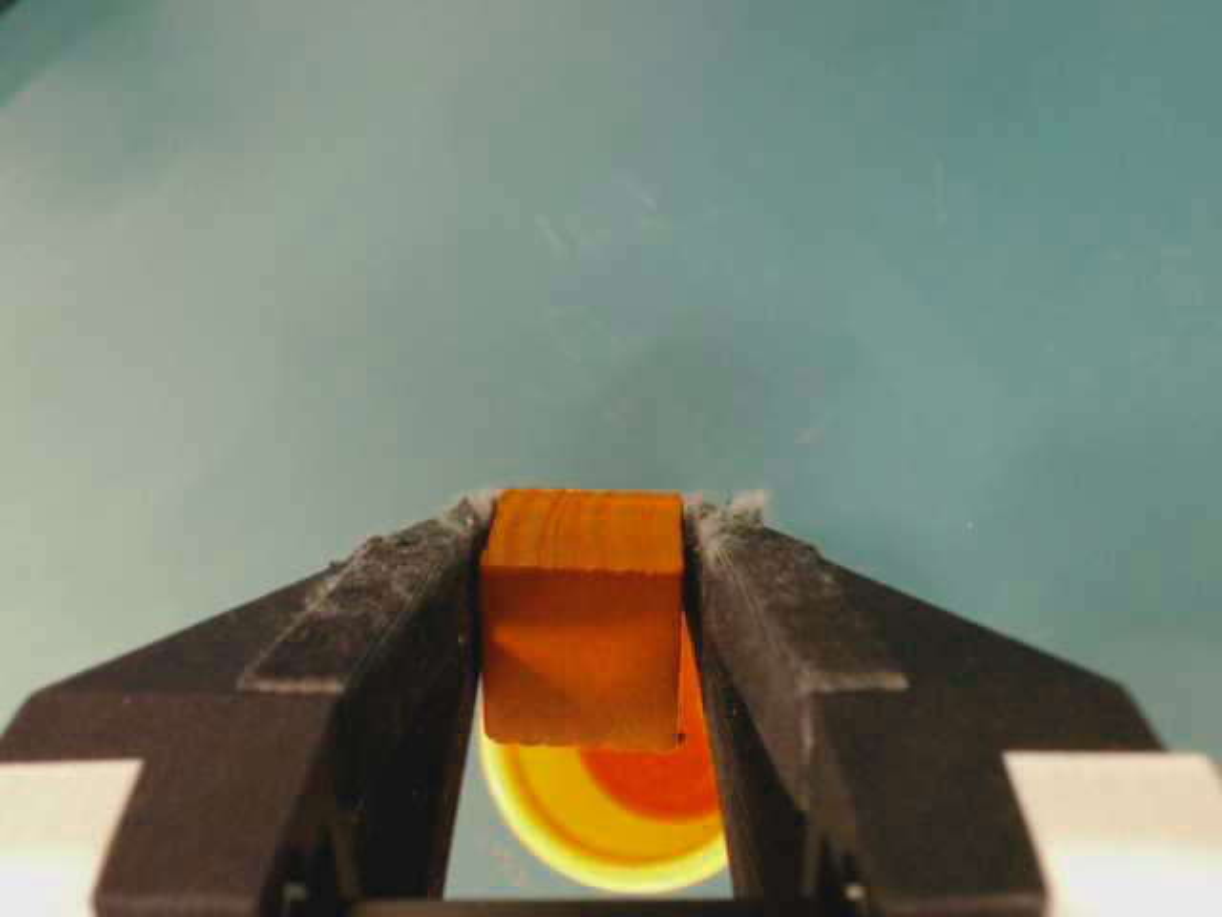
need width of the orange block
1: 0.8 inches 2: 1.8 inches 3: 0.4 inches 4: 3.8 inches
1
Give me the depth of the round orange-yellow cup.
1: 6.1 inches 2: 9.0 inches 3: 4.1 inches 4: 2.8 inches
2
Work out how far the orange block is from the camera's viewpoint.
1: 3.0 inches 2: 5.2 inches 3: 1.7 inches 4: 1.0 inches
2
